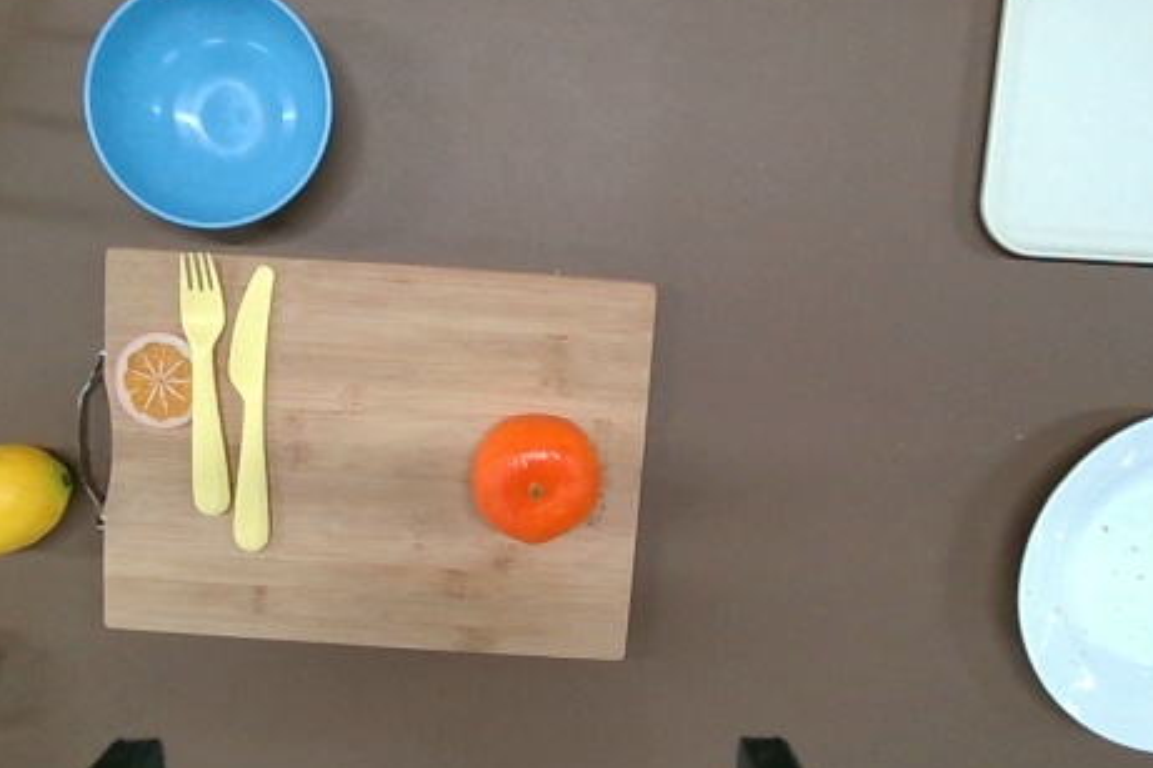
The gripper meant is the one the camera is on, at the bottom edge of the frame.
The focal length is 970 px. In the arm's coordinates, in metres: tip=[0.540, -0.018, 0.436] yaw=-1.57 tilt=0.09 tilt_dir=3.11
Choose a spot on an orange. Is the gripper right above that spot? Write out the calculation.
Orange: pixel (538, 469)
Where the gripper would land: (500, 374)
Offset right in the image ≈ 0.021 m
Offset up in the image ≈ -0.044 m
Image right, in the arm's axes = (cos(yaw), sin(yaw)) = (cos(-1.57), sin(-1.57)) = (0.001, -1.000)
Image up, in the arm's axes = (-sin(yaw), cos(yaw)) = (1.000, 0.001)
Move = offset right × image right + offset up × image up = 0.021 × (0.001, -1.000) + (-0.044) × (1.000, 0.001) = (-0.044, -0.021) m
Target = tip + move = (0.540, -0.018) + (-0.044, -0.021) = (0.496, -0.039) m
Length of the move = √((-0.044)² + (-0.021)²) = 0.049 m
Lined up (within 0.02 m)? 0.049 ≥ 0.02, so no
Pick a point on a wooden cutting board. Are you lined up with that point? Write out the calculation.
Wooden cutting board: pixel (393, 358)
Where the gripper would land: (500, 374)
Offset right in the image ≈ -0.064 m
Offset up in the image ≈ 0.011 m
Image right, in the arm's axes = (cos(yaw), sin(yaw)) = (cos(-1.57), sin(-1.57)) = (0.001, -1.000)
Image up, in the arm's axes = (-sin(yaw), cos(yaw)) = (1.000, 0.001)
Move = offset right × image right + offset up × image up = -0.064 × (0.001, -1.000) + 0.011 × (1.000, 0.001) = (0.011, 0.064) m
Target = tip + move = (0.540, -0.018) + (0.011, 0.064) = (0.551, 0.046) m
Length of the move = √(0.011² + 0.064²) = 0.065 m
Lined up (within 0.02 m)? 0.065 ≥ 0.02, so no
